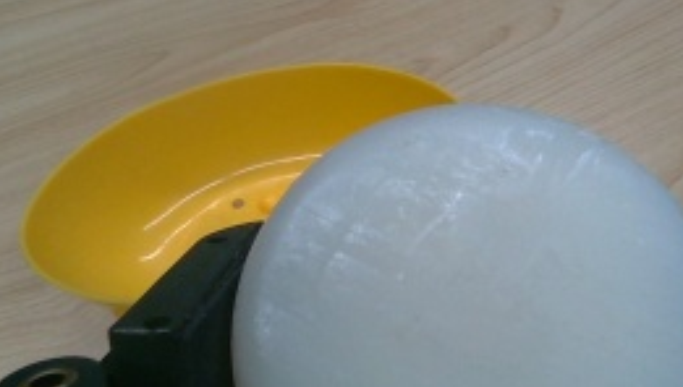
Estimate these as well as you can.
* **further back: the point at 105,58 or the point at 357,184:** The point at 105,58
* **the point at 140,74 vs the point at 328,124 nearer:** The point at 328,124
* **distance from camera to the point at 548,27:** 28.3cm
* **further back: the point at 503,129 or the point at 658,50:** The point at 658,50
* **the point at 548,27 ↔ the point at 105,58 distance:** 21.2cm
